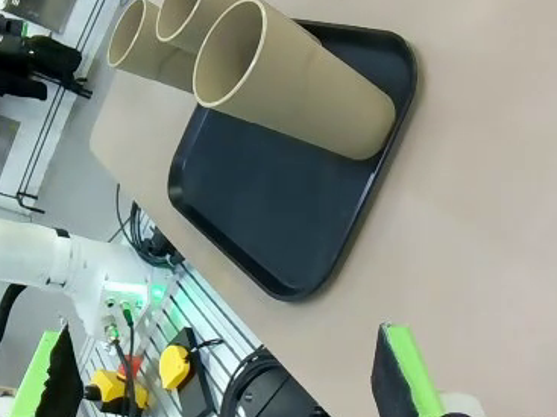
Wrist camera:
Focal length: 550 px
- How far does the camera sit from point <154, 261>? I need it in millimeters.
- Close to 951 millimeters.
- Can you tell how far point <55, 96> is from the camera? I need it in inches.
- It's roughly 156 inches from the lens.
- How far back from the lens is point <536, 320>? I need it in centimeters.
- Roughly 33 centimeters from the viewpoint.
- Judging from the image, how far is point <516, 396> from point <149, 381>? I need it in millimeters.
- Best guess: 718 millimeters.
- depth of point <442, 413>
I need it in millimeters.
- About 104 millimeters.
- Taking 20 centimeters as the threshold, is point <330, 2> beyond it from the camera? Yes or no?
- Yes
